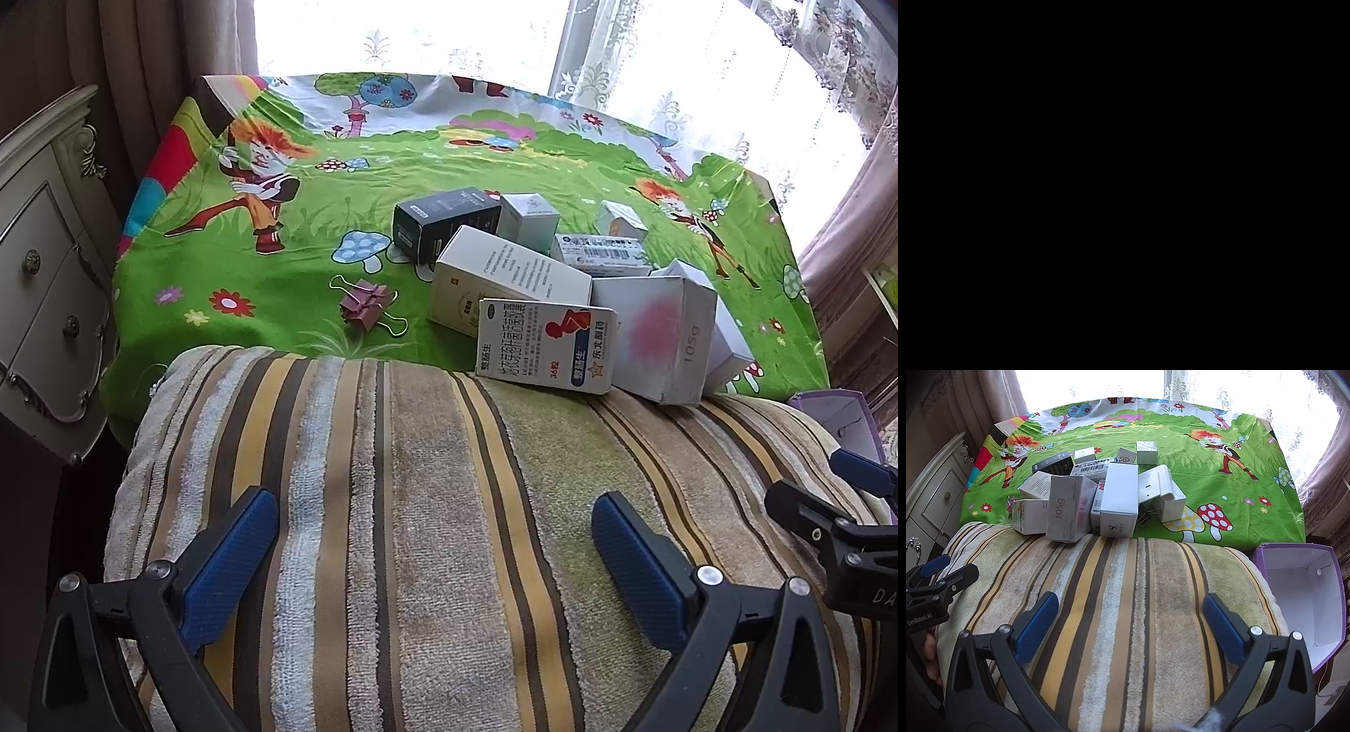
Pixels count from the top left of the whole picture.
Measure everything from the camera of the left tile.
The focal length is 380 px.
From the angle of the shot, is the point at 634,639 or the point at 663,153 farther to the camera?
the point at 663,153

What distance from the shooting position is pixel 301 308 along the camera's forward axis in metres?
0.251

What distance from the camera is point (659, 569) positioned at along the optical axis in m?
0.068

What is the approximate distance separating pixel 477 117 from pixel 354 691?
705 mm

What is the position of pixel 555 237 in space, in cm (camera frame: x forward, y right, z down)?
(26.1, 7.9, -9.5)

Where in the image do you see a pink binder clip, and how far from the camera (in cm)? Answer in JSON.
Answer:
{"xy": [369, 308], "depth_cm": 23.9}

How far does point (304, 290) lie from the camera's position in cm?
25.9

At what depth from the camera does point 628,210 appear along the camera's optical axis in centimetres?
35.0

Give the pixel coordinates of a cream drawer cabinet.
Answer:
[14,276]

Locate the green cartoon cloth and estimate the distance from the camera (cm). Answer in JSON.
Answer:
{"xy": [319, 222], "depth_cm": 31.7}

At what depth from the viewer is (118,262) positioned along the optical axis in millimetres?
210

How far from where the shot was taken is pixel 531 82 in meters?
0.584

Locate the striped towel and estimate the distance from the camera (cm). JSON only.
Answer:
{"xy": [430, 509], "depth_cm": 10.7}

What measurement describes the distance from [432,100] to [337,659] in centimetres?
71.2

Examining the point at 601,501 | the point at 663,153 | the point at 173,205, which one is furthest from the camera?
the point at 663,153

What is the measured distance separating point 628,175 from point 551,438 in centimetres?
57.0

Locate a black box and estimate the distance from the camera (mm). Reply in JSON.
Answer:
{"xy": [445, 222], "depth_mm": 272}

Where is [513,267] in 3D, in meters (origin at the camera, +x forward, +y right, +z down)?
(0.227, 0.041, -0.061)

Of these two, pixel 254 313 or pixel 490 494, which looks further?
pixel 254 313

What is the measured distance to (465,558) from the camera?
9.5cm

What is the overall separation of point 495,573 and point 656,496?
0.232 feet

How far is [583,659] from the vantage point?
0.071 m
